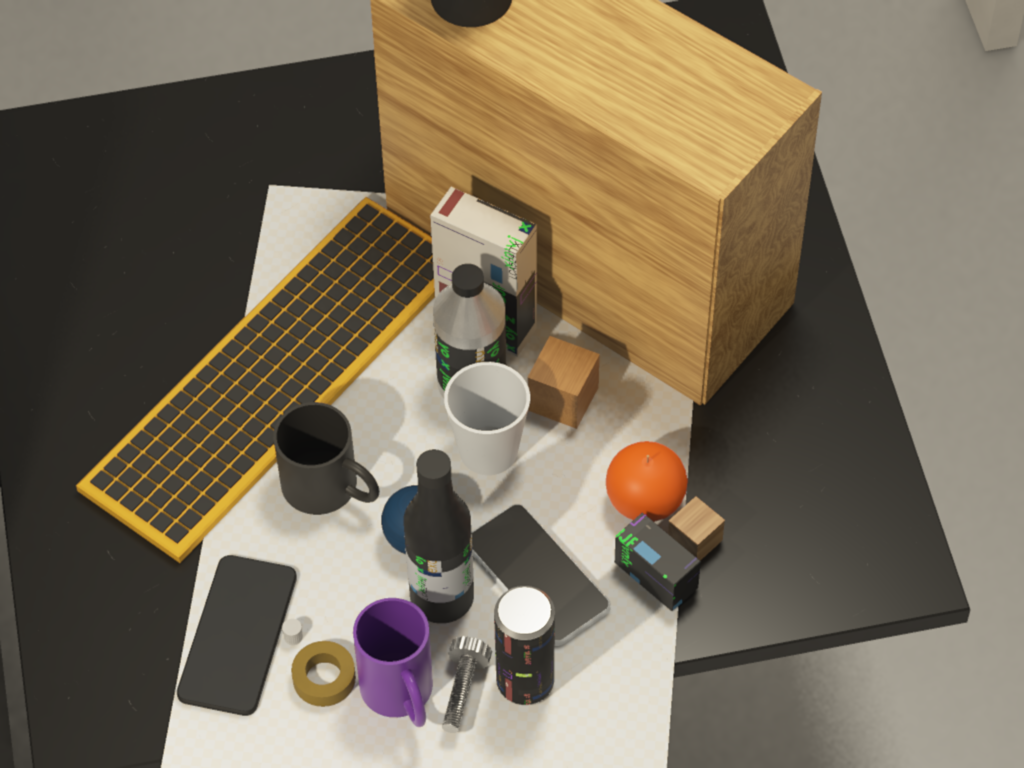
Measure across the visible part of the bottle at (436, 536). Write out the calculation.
Real size ≈ 5.8 cm
Opposite edges: (405, 538), (471, 534)
Size in the image = sqrt((471 - 405)^2 + (538 - 534)^2) = 66 px
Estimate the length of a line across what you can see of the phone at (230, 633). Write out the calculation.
Real size ≈ 7.6 cm
Opposite edges: (198, 623), (275, 647)
Size in the image = sqrt((275 - 198)^2 + (647 - 623)^2) = 81 px
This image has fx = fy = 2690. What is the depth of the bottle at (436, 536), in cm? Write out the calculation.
Distance = focal length * real size / size in the image = 2690 * 5.8 / 66 = 236.4 cm
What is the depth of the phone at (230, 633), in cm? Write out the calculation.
Distance = focal length * real size / size in the image = 2690 * 7.6 / 81 = 252.4 cm
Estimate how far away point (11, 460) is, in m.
2.589
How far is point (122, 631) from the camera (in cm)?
248.5
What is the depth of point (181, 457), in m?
2.567
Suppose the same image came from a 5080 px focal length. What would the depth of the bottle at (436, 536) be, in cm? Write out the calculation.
Distance = focal length * real size / size in the image = 5080 * 5.8 / 66 = 446.4 cm
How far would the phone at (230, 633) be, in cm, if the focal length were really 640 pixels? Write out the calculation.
Distance = focal length * real size / size in the image = 640 * 7.6 / 81 = 60.0 cm
